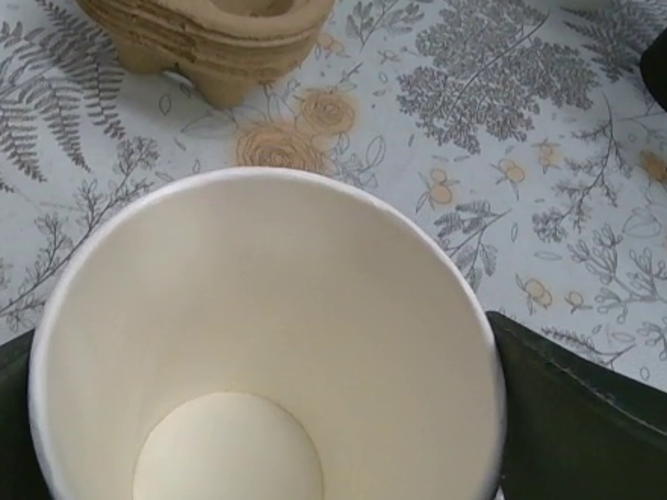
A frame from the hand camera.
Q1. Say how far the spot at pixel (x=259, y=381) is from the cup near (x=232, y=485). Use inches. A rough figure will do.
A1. 1 inch.

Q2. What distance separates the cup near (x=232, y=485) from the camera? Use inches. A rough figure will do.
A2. 6 inches.

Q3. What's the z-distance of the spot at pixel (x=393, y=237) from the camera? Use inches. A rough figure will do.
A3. 5 inches.

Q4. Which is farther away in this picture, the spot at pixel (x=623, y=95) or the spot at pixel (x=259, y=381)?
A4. The spot at pixel (x=623, y=95).

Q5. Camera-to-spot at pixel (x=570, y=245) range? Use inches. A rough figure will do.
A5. 12 inches.

